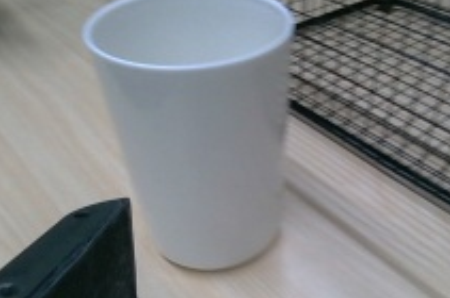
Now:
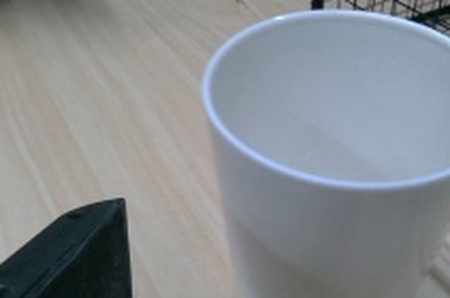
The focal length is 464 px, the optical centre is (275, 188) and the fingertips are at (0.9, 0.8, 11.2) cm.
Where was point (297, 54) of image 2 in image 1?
[166, 21]
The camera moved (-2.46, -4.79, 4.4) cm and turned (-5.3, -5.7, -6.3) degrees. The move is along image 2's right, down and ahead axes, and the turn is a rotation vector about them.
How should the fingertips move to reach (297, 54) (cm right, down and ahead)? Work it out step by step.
Match in image 1: (166, 21)
Lens distortion: small
Corrected for the turn = (166, 21) rotated by (5.3, 5.7, 6.3) degrees = (232, -35)
Disparity in y = -35 - 54 = -89 px
Pixels from centre = -35 - 188 = -223 px
Depth = (focal length · move down - pixels from centre · move ahead) / disparity = (464 · (-4.79) - (-223) · 4.4) / (-89) = (-2222.56 - (-981.2)) / (-89) = -1241.36 / (-89) = 13.9 cm
Right of the camera = (x - centre x) · depth / focal length = (297 - 275) · 13.9 / 464 = 0.7 cm
Down from the camera = (y - centre y) · depth / focal length = (54 - 188) · 13.9 / 464 = -4.0 cm
From the fingertips = (right, down, depth) - fingertips = (0.7, -4.0, 13.9) - (0.9, 0.8, 11.2) = (-0.2, -4.8, 2.7) cm
Between the fingers? no
